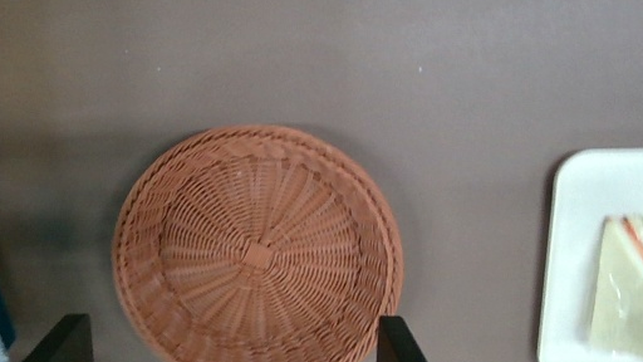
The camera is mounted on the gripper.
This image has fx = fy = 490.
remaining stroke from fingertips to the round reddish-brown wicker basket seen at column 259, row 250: 35 centimeters
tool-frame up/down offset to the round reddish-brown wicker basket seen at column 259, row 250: 10 centimeters down
